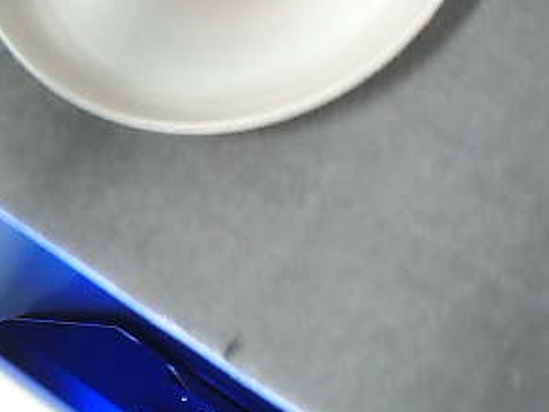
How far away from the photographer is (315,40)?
340 millimetres

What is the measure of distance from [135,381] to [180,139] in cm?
65.3

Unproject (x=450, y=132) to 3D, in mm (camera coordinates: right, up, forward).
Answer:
(66, 27, 329)

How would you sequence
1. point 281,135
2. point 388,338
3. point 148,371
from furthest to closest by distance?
point 148,371
point 281,135
point 388,338

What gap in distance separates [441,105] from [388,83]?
0.072 feet

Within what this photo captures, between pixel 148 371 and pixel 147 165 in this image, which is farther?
pixel 148 371

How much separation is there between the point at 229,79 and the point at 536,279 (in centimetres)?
13.9

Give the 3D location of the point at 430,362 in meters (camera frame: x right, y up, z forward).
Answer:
(0.057, -0.057, 0.310)

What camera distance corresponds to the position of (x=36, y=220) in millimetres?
342

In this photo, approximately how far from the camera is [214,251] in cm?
33.0

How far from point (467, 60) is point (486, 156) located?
38mm

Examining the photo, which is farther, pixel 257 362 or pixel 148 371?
pixel 148 371

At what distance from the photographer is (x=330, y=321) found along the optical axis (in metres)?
0.318

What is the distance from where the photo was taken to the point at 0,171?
1.144ft

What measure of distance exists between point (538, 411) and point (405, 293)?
0.204ft

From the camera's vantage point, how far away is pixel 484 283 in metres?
0.314

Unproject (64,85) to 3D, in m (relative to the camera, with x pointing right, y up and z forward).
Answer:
(-0.082, 0.047, 0.333)

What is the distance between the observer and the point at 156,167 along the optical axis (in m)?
0.341

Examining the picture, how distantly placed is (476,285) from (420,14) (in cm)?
10.1

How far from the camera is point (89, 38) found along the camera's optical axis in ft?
1.161

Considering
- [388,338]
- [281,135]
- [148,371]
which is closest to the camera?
[388,338]

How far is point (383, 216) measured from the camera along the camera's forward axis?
0.325 meters
